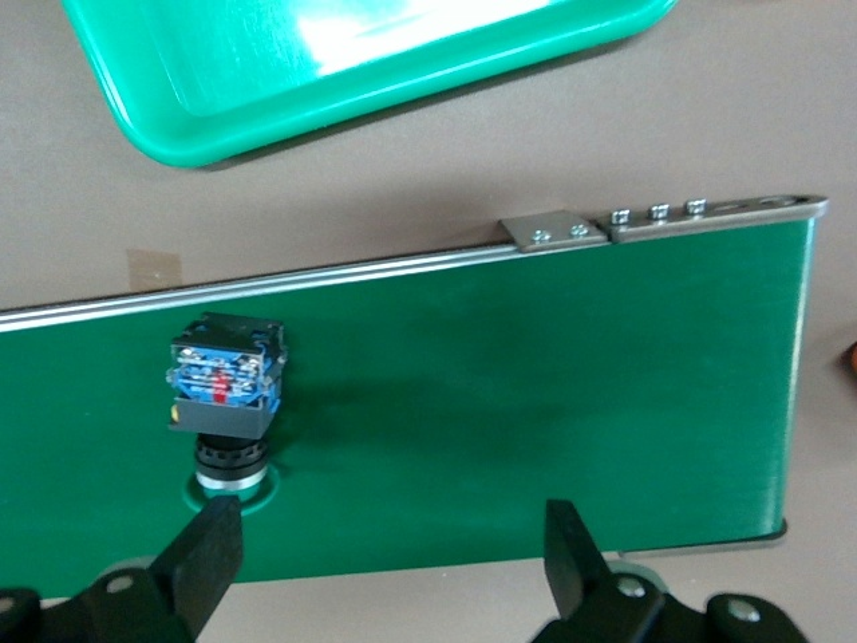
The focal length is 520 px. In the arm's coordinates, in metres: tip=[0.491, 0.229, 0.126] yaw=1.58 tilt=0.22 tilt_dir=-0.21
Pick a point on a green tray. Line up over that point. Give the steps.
Green tray: pixel (209, 81)
Going straight down, the gripper lands at: (412, 413)
Offset right in the image ≈ -0.099 m
Offset up in the image ≈ 0.140 m
Image right, in the arm's axes = (cos(yaw), sin(yaw)) = (cos(1.58), sin(1.58)) = (-0.009, 1.000)
Image up, in the arm's axes = (-sin(yaw), cos(yaw)) = (-1.000, -0.009)
Move = offset right · image right + offset up · image up = -0.099 · (-0.009, 1.000) + 0.140 · (-1.000, -0.009) = (-0.139, -0.100) m
New position = tip + move = (0.491, 0.229) + (-0.139, -0.100) = (0.352, 0.129) m
Length of the move = √((-0.139)² + (-0.100)²) = 0.171 m
Lined up already (within 0.02 m)? 0.171 ≥ 0.02, so no
